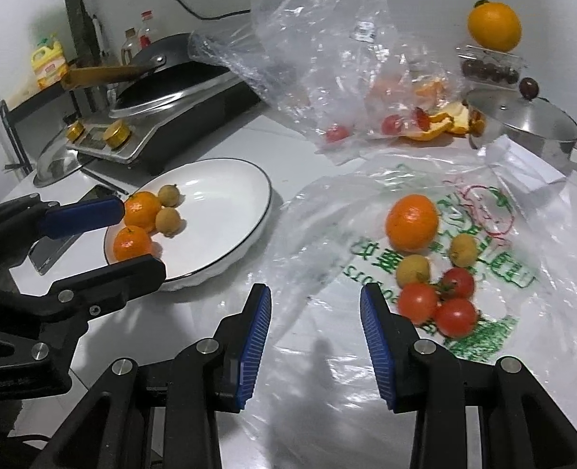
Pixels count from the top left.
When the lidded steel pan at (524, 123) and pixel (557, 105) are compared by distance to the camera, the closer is the lidded steel pan at (524, 123).
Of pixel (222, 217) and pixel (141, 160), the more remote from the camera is pixel (141, 160).
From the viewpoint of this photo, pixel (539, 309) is one hundred fifty-four millimetres away.
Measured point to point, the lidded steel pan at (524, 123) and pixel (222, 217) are three hundred forty-nine millimetres apart.
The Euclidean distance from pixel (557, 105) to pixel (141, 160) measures seven hundred eighty-three millimetres.
